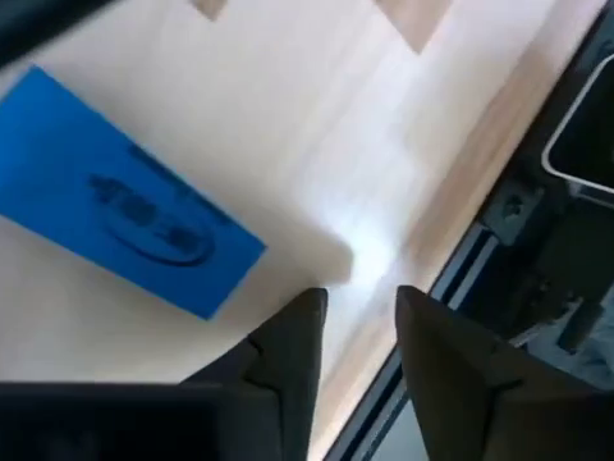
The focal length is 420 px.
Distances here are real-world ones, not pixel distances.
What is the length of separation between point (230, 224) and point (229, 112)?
19mm

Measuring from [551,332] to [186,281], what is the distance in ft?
0.357

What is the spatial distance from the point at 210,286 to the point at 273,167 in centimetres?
2.4

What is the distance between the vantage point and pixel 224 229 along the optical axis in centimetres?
7.3

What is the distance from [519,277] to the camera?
0.422ft

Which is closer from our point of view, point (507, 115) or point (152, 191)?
point (152, 191)

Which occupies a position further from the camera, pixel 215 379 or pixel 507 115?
pixel 507 115

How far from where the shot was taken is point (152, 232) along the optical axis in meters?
0.067

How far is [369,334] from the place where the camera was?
10.8cm

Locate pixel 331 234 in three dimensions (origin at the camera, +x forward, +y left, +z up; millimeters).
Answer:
(89, -5, -1)

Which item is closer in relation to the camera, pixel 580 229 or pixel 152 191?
pixel 152 191

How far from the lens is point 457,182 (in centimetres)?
10.3

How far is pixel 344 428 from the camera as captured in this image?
0.384ft

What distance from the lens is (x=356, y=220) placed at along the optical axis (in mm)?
91

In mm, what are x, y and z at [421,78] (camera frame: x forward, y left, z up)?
(86, -24, 32)

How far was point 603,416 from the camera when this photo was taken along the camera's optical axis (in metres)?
0.037

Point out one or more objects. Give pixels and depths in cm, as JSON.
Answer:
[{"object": "small blue eraser", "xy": [102, 210], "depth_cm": 6.4}]

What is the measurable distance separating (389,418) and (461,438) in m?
0.061
